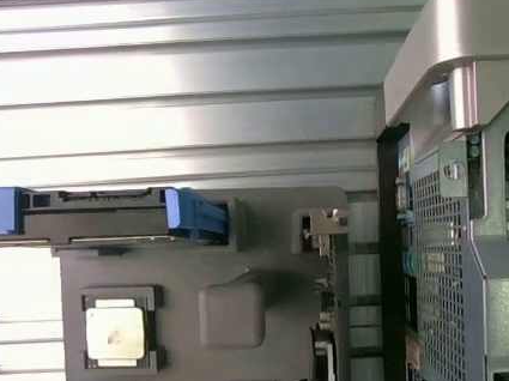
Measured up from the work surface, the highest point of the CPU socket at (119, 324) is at 1.6 centimeters.
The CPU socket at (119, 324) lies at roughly 34.6 centimeters from the camera.
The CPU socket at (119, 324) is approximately 4.9 centimeters in width.
